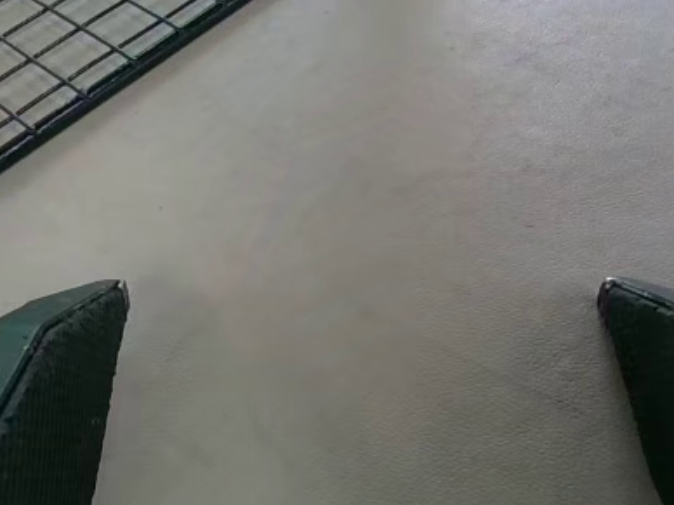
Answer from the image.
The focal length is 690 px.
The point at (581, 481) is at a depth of 0.093 m.
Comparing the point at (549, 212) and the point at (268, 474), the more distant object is the point at (549, 212).
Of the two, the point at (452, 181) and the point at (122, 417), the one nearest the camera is the point at (122, 417).
